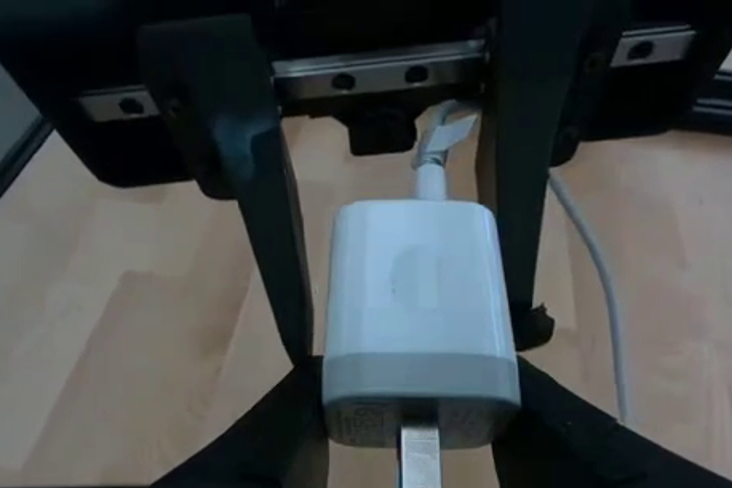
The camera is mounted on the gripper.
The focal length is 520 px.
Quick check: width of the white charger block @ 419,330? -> roughly 30 mm
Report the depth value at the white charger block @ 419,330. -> 81 mm from the camera.
